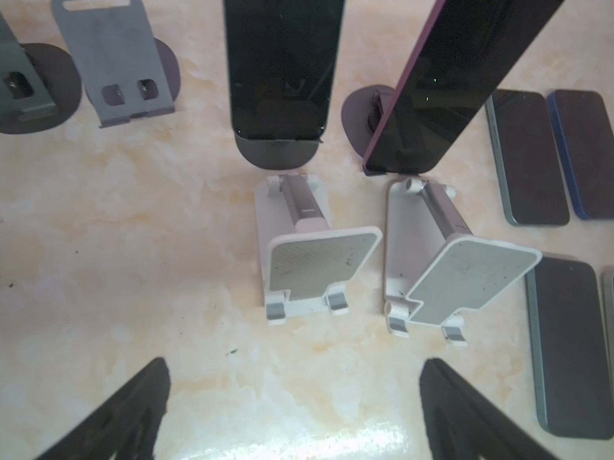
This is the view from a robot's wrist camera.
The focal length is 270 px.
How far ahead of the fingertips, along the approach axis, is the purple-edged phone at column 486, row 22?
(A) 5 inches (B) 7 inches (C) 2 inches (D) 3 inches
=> A
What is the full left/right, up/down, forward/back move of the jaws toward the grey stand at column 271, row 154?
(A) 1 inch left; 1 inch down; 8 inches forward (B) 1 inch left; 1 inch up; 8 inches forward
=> B
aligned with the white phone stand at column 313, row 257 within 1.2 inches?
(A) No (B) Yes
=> B
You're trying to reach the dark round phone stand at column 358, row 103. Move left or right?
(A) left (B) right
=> B
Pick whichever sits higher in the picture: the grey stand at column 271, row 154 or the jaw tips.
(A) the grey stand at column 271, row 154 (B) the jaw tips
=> A
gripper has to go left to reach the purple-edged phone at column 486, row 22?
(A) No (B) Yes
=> A
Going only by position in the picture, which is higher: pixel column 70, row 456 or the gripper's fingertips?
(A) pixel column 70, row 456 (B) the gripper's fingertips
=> B
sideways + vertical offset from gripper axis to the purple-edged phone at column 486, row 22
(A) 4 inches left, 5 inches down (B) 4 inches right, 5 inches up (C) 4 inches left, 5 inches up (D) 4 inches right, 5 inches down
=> B
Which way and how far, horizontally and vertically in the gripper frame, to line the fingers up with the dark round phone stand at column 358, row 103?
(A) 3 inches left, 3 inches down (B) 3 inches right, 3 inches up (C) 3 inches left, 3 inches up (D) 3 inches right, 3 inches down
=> B
